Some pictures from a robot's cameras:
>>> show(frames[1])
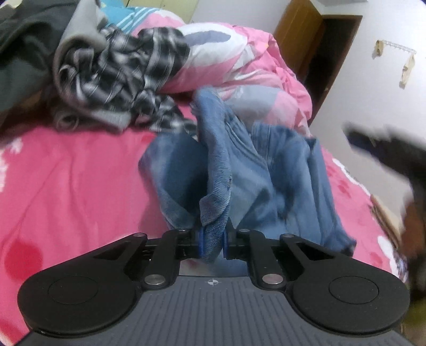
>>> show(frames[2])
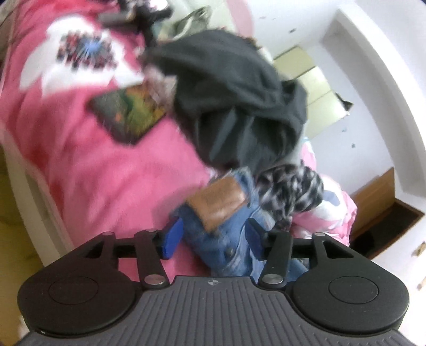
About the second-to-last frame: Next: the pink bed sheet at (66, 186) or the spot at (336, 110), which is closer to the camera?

The pink bed sheet at (66, 186)

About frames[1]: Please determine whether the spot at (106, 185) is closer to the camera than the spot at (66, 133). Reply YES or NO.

YES

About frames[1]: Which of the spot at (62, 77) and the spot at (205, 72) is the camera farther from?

The spot at (205, 72)

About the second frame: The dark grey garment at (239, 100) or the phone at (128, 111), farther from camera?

The dark grey garment

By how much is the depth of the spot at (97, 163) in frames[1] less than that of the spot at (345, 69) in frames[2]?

74.1 inches

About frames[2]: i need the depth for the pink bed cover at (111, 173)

6.5 inches

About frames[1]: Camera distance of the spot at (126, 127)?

13.7 inches

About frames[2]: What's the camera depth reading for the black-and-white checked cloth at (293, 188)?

20.6 inches

